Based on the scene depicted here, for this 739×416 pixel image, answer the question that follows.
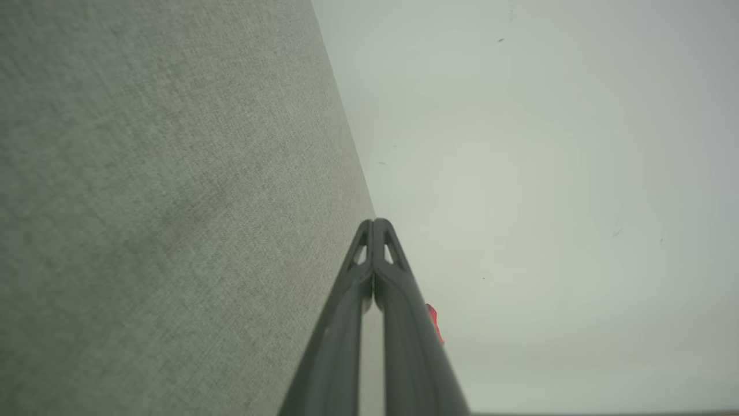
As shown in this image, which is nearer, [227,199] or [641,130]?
[227,199]

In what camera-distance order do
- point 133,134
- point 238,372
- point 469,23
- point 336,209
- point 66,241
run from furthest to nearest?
point 469,23 → point 336,209 → point 238,372 → point 133,134 → point 66,241

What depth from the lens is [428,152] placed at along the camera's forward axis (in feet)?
1.93

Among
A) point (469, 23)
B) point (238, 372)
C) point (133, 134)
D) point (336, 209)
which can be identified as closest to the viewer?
point (133, 134)

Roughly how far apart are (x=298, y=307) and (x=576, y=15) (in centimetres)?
61.1

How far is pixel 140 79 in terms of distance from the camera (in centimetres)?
11.1

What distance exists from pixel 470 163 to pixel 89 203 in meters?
0.60

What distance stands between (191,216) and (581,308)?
0.95 metres

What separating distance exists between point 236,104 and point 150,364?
141 millimetres

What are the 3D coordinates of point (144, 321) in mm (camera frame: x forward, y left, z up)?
(107, 90, -41)

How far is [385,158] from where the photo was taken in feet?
1.97

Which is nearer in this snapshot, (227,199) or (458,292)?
(227,199)

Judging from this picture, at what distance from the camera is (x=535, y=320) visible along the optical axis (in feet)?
2.50

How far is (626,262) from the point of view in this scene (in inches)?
26.54

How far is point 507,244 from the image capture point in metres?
0.69

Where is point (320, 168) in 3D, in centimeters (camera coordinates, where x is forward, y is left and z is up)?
(27.7, 4.9, 5.1)

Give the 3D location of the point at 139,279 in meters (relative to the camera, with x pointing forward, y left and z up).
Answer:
(0.106, 0.091, -0.024)

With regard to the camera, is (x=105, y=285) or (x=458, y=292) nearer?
(x=105, y=285)

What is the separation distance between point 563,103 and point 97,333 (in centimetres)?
67.2

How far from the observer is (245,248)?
6.38 inches

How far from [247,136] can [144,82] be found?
62 millimetres

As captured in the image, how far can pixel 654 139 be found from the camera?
0.51 m

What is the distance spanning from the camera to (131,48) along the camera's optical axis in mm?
108
